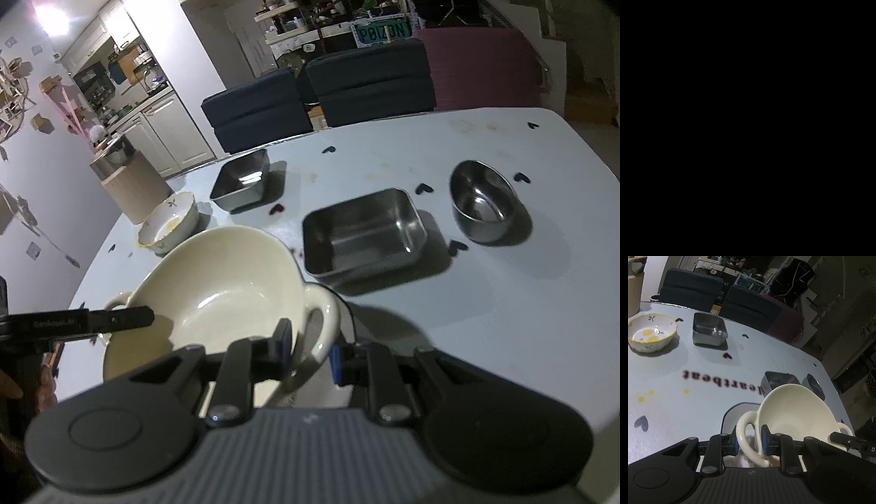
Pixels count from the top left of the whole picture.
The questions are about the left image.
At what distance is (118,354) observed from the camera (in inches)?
6.85

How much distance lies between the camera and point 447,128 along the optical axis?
0.46 metres

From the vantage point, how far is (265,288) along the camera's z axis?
7.75 inches

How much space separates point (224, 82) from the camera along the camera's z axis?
1.82m

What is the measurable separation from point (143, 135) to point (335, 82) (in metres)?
2.36

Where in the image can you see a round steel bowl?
[484, 202]

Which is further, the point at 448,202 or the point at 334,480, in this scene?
the point at 448,202

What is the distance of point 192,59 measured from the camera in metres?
1.64

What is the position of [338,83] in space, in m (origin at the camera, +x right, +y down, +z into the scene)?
(0.087, -0.576, 0.786)

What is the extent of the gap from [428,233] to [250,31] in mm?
2519

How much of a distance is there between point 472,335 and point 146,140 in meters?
3.02

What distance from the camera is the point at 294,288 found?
16.3 centimetres

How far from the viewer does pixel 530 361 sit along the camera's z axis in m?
0.20

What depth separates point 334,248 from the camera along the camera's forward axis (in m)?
0.38

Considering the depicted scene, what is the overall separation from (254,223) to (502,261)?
1.225 ft

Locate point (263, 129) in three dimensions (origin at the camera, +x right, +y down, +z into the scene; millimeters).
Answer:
(-176, -498, 979)

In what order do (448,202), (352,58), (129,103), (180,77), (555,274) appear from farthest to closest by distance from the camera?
1. (129,103)
2. (180,77)
3. (352,58)
4. (448,202)
5. (555,274)

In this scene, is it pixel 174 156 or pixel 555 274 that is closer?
pixel 555 274
